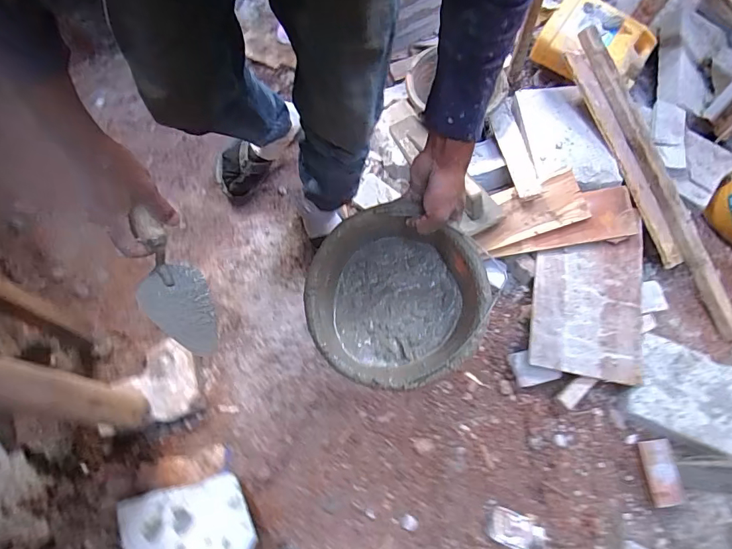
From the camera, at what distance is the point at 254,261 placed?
1.063 m

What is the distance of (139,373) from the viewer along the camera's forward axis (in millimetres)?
959

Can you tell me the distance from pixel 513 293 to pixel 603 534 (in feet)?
1.746

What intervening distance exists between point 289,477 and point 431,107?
763 millimetres

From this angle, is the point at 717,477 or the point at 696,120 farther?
the point at 696,120

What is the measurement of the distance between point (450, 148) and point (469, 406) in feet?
2.061

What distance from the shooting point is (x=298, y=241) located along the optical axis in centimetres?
108.9

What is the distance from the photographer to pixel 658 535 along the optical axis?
0.806 metres

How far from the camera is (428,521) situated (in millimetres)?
839

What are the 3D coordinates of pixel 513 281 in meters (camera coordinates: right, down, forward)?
(0.357, 0.018, 1.008)

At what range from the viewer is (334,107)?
0.599 meters

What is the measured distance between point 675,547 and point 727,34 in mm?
1322

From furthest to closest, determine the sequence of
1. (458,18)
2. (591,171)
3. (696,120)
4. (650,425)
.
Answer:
(696,120), (591,171), (650,425), (458,18)

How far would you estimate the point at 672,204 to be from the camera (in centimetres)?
97.5

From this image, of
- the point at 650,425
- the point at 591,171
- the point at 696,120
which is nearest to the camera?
the point at 650,425

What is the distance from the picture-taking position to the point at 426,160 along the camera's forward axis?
0.548 metres

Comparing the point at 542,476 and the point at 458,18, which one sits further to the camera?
the point at 542,476

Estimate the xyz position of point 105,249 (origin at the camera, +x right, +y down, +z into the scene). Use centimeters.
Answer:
(-61.1, -5.8, 107.7)

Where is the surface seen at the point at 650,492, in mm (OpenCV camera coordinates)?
(586, 447, 821)

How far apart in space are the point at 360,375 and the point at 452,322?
157mm

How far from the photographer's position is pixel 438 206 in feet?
1.790

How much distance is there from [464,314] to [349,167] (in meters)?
0.328

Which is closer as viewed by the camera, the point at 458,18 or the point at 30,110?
the point at 458,18
